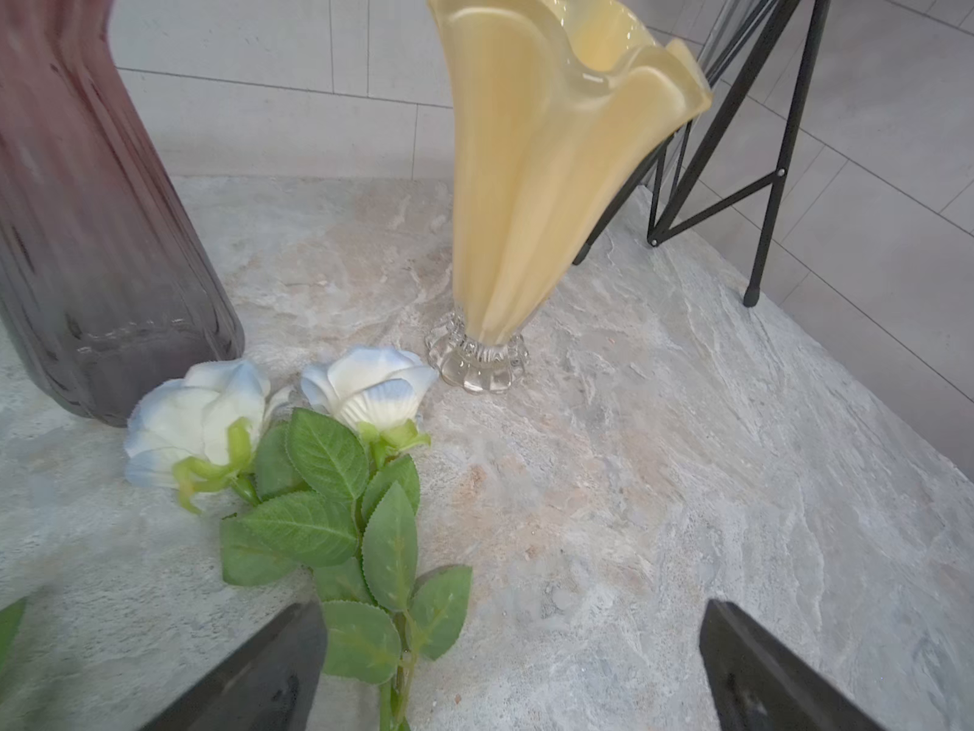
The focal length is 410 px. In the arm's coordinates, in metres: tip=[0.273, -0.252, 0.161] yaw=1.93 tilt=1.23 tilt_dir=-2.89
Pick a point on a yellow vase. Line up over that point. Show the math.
Yellow vase: pixel (573, 92)
Going straight down, the gripper lands at: (430, 704)
Error right in the image ≈ 0.007 m
Error up in the image ≈ 0.165 m
Image right, in the arm's axes = (cos(yaw), sin(yaw)) = (cos(1.93), sin(1.93)) = (-0.352, 0.936)
Image up, in the arm's axes = (-sin(yaw), cos(yaw)) = (-0.936, -0.352)
Move = error right · image right + error up · image up = 0.007 · (-0.352, 0.936) + 0.165 · (-0.936, -0.352) = (-0.157, -0.052) m
New position = tip + move = (0.273, -0.252) + (-0.157, -0.052) = (0.116, -0.304) m
Distance to move = √((-0.157)² + (-0.052)²) = 0.165 m
Lined up before the move (within 0.02 m)? 0.165 ≥ 0.02, so no
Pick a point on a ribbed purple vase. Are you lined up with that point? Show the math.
Ribbed purple vase: pixel (62, 199)
Going straight down, the gripper lands at: (430, 704)
Error right in the image ≈ -0.184 m
Error up in the image ≈ 0.135 m
Image right, in the arm's axes = (cos(yaw), sin(yaw)) = (cos(1.93), sin(1.93)) = (-0.352, 0.936)
Image up, in the arm's axes = (-sin(yaw), cos(yaw)) = (-0.936, -0.352)
Move = error right · image right + error up · image up = -0.184 · (-0.352, 0.936) + 0.135 · (-0.936, -0.352) = (-0.062, -0.220) m
New position = tip + move = (0.273, -0.252) + (-0.062, -0.220) = (0.211, -0.472) m
Distance to move = √((-0.062)² + (-0.220)²) = 0.229 m
Lined up (within 0.02 m)? 0.229 ≥ 0.02, so no
